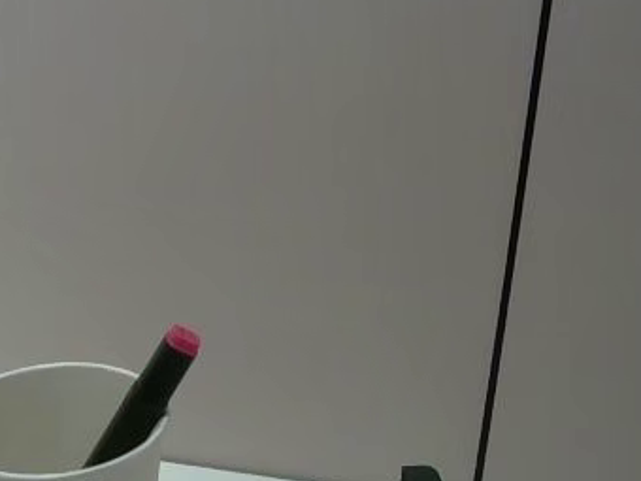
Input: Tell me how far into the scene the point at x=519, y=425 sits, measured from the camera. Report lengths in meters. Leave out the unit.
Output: 0.421
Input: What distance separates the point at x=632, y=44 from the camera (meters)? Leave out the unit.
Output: 0.357
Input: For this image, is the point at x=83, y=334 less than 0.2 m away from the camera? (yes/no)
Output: No
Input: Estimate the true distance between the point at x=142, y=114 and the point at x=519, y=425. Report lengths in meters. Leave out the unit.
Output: 0.268
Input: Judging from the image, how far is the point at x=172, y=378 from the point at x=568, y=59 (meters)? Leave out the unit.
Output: 0.233
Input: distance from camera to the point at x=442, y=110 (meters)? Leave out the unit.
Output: 0.375
